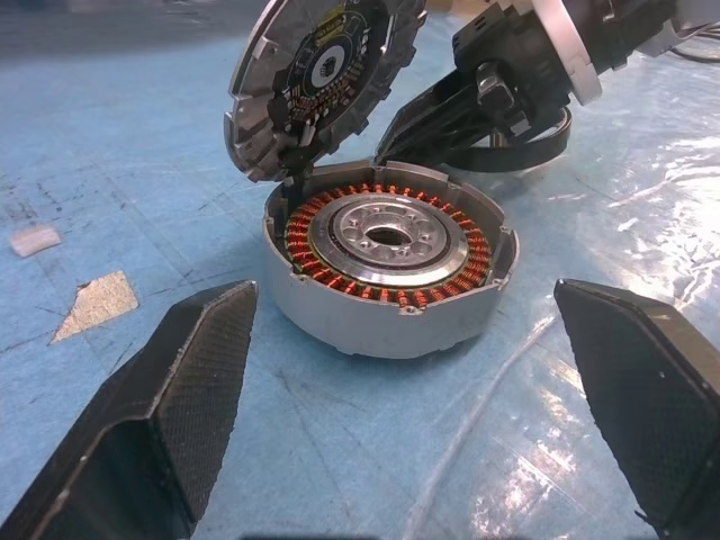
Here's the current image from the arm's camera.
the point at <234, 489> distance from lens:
117 millimeters.
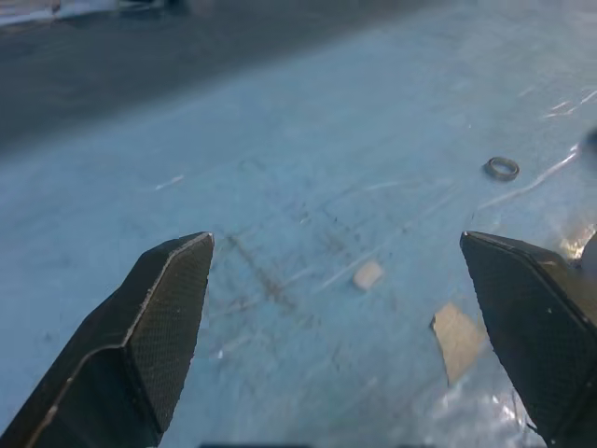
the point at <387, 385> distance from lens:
147 millimeters.
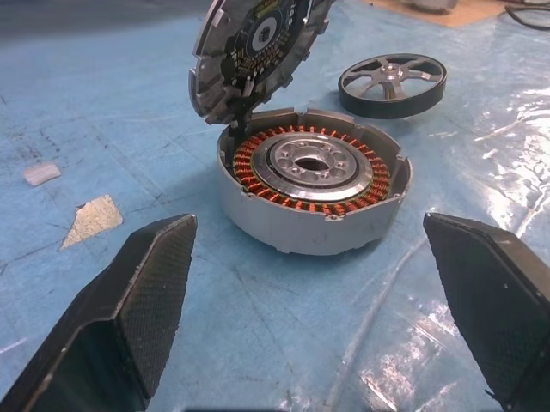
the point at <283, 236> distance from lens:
139 millimeters.
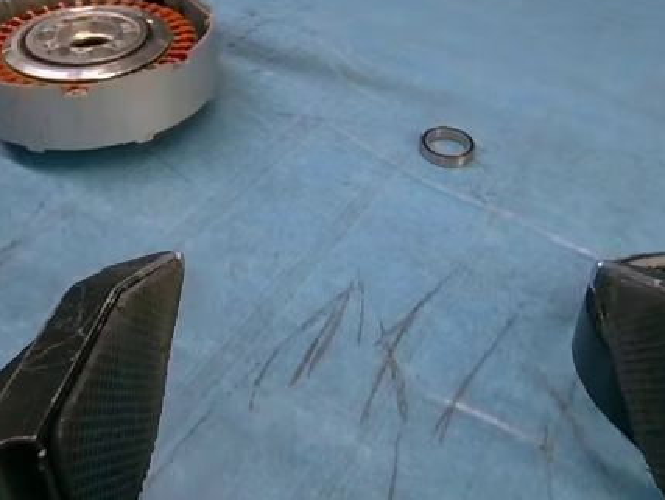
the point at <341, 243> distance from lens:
193 millimeters.
